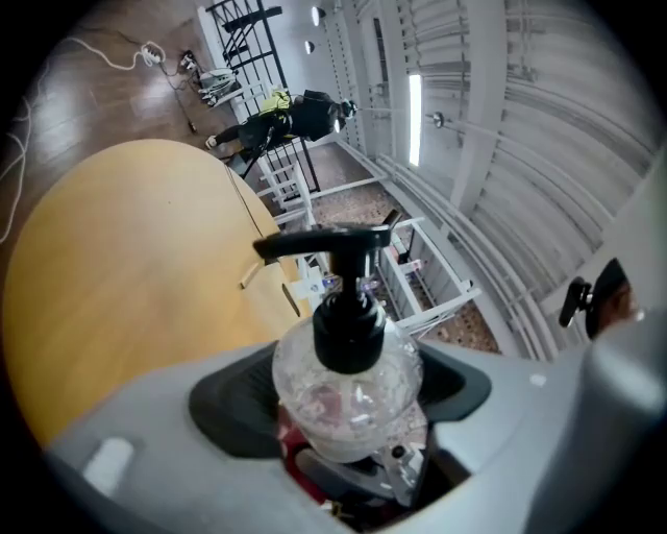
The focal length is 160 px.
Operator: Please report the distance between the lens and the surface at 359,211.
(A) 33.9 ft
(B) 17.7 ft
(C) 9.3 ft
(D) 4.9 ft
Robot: C
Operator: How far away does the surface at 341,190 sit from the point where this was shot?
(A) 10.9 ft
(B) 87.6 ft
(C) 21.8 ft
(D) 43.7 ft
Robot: A
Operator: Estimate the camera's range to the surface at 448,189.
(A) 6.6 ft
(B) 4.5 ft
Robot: A
